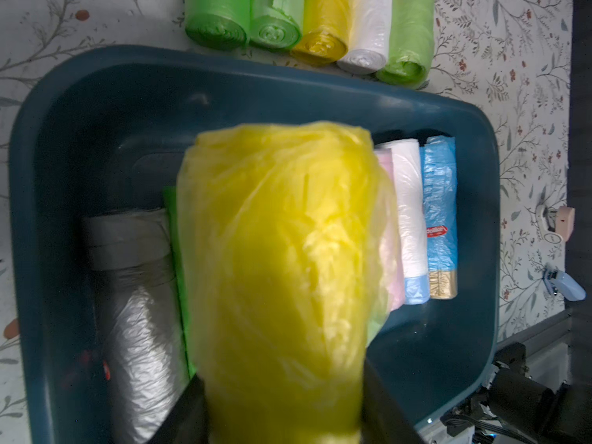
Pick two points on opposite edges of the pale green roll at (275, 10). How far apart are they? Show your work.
Physical span: about 3.7 cm
Opposite edges: (251, 10), (303, 10)
Span in pixels = 303 - 251 = 52 px
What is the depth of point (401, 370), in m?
0.26
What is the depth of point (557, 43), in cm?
46.1
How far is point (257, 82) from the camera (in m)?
0.15
